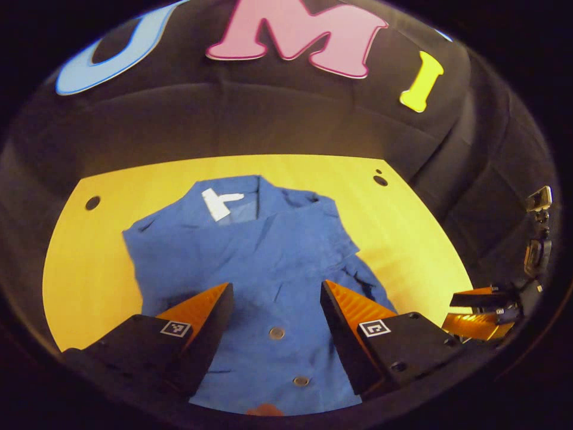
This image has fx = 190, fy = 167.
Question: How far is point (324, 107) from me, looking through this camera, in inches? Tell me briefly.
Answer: Maybe 15.4 inches.

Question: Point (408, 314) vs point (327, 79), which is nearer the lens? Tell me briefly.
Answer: Point (408, 314) is closer.

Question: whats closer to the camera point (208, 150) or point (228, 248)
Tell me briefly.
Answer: Closer: point (228, 248)

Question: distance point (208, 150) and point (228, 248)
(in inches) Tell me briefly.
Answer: Looks like 11.3 inches.

